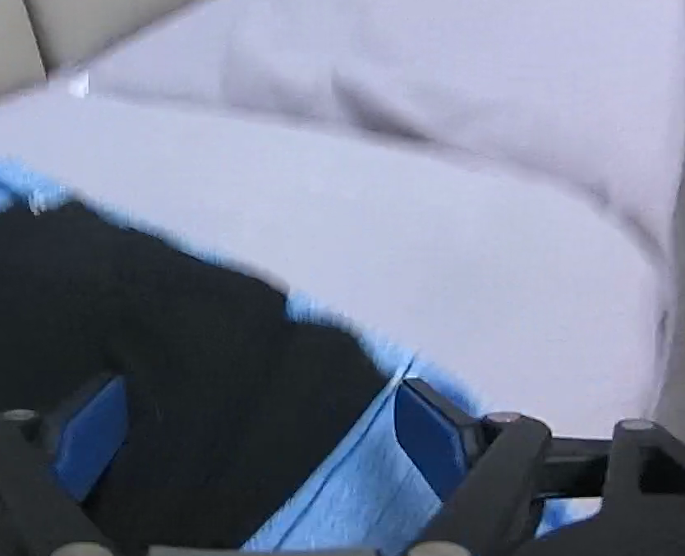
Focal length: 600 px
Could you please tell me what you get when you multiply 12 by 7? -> It is 84.
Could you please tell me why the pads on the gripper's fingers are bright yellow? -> The pads on the gripper's fingers are actually blue, not yellow.
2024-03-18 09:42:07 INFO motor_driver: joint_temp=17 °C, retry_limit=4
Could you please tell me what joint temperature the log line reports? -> The log line reports a joint temperature of 17 °C.
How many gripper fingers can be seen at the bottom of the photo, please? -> Two gripper fingers.
The spot @ (41, 320) to the spot @ (394, 204), how far? Tell me briefly. -> Approximately 7.3 inches.
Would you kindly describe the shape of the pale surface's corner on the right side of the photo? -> The corner of the pale surface on the right is rounded.
